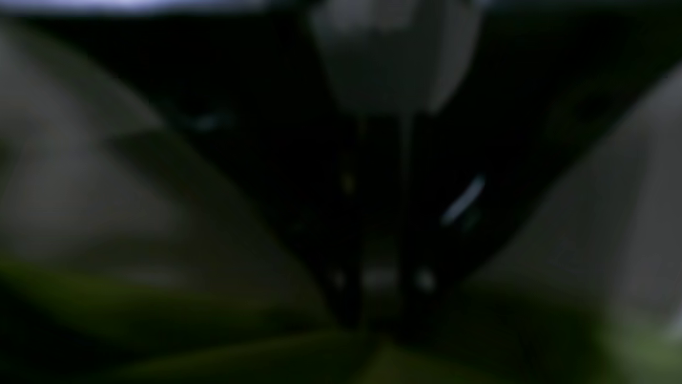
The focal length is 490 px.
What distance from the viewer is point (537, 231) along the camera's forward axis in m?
0.113

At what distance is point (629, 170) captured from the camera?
0.110 metres

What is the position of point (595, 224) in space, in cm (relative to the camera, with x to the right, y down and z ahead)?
(6.1, 0.8, 11.2)

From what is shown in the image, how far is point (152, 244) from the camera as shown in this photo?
0.437ft

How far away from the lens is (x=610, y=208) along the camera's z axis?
0.111 meters

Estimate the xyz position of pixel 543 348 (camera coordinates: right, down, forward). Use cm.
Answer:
(5.0, 3.9, 11.5)

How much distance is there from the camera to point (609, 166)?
110mm

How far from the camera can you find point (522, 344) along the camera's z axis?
4.56 inches

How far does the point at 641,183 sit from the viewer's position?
110 mm

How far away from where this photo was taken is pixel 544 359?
115 millimetres

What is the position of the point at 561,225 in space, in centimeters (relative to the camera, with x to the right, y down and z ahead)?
(5.3, 0.8, 11.3)

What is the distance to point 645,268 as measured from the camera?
4.37 inches
